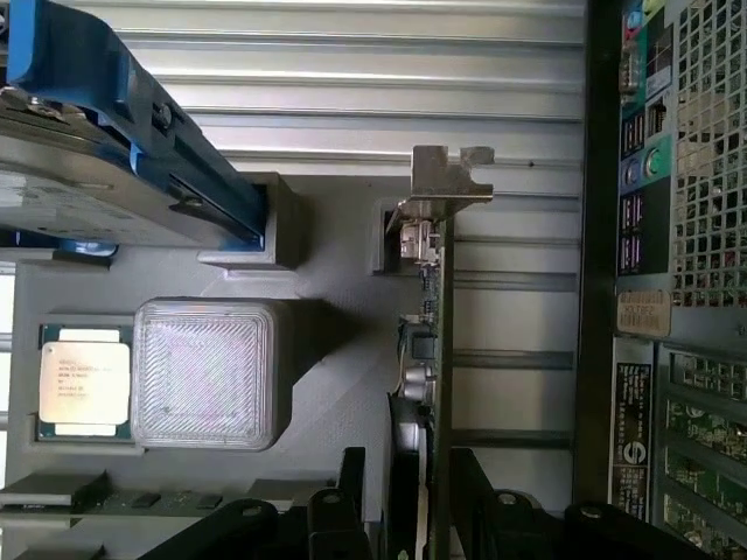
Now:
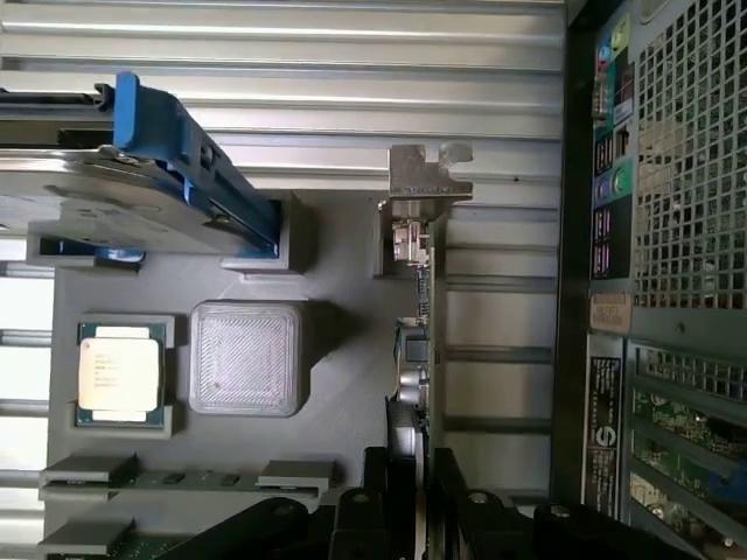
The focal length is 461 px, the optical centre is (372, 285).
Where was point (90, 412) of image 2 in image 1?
[52, 425]
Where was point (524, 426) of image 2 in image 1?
[541, 440]
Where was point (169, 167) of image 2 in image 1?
[102, 121]
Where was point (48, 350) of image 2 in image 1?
[8, 355]
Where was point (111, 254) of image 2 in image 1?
[79, 248]
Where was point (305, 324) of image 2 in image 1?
[283, 326]
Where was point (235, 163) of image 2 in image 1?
[218, 147]
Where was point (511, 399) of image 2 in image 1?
[527, 410]
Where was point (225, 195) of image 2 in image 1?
[193, 171]
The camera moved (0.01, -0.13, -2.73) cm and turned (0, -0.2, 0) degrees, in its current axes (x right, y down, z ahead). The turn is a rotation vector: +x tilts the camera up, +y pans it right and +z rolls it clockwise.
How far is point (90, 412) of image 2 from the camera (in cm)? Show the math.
In image 1: (52, 425)
Lens distortion: small
Corrected for the turn = (52, 425) rotated by (0, 0.2, 0) degrees = (54, 425)
Parallax in x = 54 − 90 = -36 px
Pixels from centre = 54 − 372 = -318 px
Depth = (focal length × move right − pixels from centre × move ahead) / parallax = (461 × 0.01 − (-318) × (-2.73)) / (-36) = (4.61 − 868.14) / (-36) = -863.53 / (-36) = 24.0 cm
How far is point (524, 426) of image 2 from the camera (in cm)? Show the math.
In image 1: (541, 440)
Lens distortion: small
Corrected for the turn = (541, 440) rotated by (0, 0.2, 0) degrees = (543, 440)
Parallax in x = 543 − 524 = 19 px
Pixels from centre = 543 − 372 = 171 px
Depth = (focal length × move right − pixels from centre × move ahead) / parallax = (461 × 0.01 − 171 × (-2.73)) / 19 = (4.61 − (-466.83)) / 19 = 471.44 / 19 = 24.8 cm
